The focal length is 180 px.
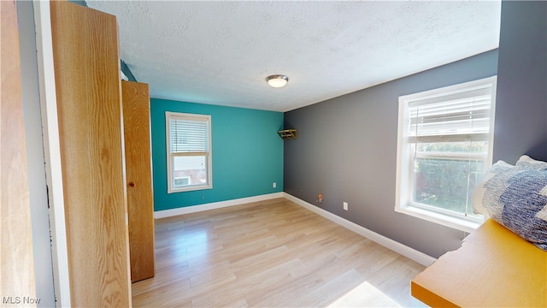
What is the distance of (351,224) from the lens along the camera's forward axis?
2.76 metres

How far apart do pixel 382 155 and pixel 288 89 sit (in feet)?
5.15

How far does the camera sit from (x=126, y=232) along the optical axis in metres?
0.86

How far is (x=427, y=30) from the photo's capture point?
128 centimetres

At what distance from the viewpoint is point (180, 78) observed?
2201 mm

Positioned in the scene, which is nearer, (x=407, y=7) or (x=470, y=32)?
(x=407, y=7)

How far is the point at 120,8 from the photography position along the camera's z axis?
3.57 ft

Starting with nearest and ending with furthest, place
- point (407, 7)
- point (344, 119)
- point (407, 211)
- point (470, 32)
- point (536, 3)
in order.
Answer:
point (536, 3), point (407, 7), point (470, 32), point (407, 211), point (344, 119)

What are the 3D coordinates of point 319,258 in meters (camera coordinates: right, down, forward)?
(0.53, 1.22, 2.08)

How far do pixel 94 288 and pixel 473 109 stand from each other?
3017 mm

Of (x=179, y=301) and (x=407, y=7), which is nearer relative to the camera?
(x=407, y=7)

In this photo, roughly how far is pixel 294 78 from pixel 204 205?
289 centimetres

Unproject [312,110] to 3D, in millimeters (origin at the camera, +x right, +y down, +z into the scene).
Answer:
(759, -842, 3494)

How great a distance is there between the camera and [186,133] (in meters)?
3.44

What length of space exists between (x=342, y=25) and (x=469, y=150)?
173cm

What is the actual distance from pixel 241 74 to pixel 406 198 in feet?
8.19

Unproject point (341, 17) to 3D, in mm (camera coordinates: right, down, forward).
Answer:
(439, -881, 1157)

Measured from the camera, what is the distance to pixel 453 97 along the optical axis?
181 cm

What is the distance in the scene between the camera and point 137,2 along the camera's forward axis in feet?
3.43

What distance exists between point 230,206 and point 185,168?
3.92 feet

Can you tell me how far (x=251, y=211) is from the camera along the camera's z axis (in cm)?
349

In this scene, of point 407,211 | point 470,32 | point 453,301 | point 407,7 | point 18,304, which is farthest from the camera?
point 407,211

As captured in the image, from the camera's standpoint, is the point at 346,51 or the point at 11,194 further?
the point at 346,51
